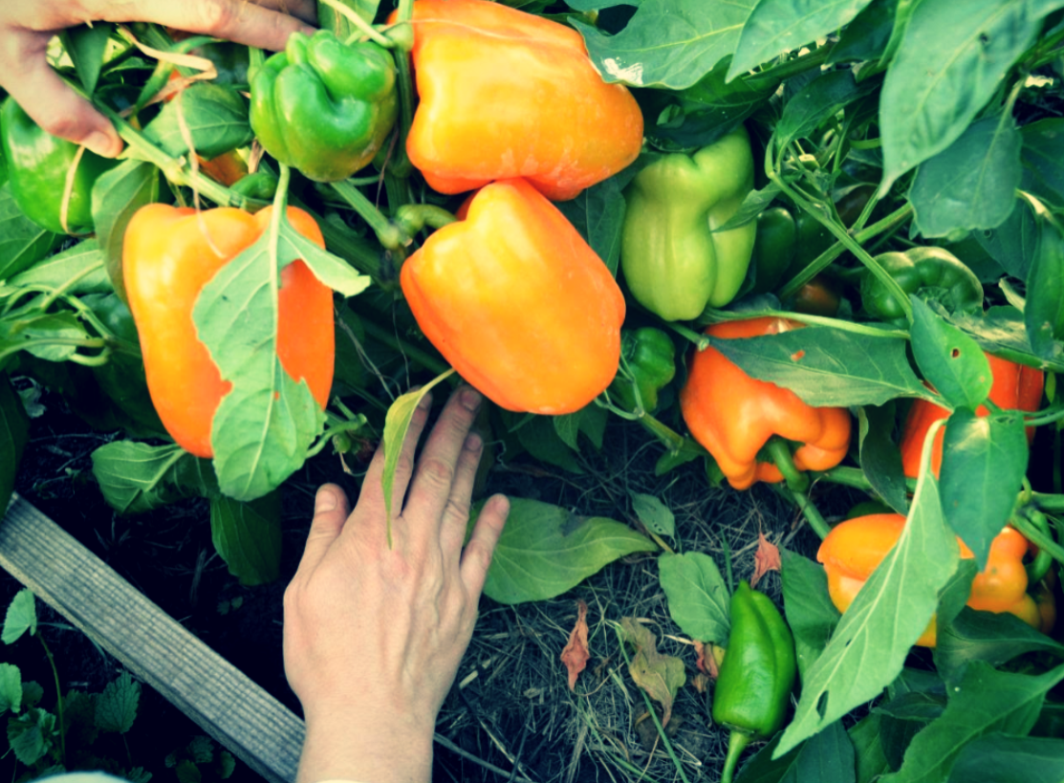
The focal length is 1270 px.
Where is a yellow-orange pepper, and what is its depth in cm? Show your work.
Pixel: (519, 301)
Edges: (455, 223), (592, 399)
Size in the image = √((592 − 455)² + (399 − 223)²) = 223 px
Actual size ≈ 11.2 cm
Depth = focal length × actual size / size in the image = 1270 × 11.2 / 223 = 63.8 cm
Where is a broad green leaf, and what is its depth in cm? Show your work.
Pixel: (879, 620)
Edges: (783, 752), (928, 448)
Size in the image = √((928 − 783)² + (752 − 448)²) = 337 px
Actual size ≈ 15.2 cm
Depth = focal length × actual size / size in the image = 1270 × 15.2 / 337 = 57.3 cm
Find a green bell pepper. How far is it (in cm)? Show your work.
Pixel: (686, 229)
Edges: (661, 315), (740, 125)
Size in the image = √((740 − 661)² + (315 − 125)²) = 206 px
Actual size ≈ 11.6 cm
Depth = focal length × actual size / size in the image = 1270 × 11.6 / 206 = 71.5 cm
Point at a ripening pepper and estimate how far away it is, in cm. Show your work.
Pixel: (173, 295)
Edges: (171, 206), (212, 453)
Size in the image = √((212 − 171)² + (453 − 206)²) = 250 px
Actual size ≈ 11.7 cm
Depth = focal length × actual size / size in the image = 1270 × 11.7 / 250 = 59.4 cm
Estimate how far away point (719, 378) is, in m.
0.78
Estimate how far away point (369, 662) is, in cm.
68.9
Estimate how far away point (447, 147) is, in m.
0.60
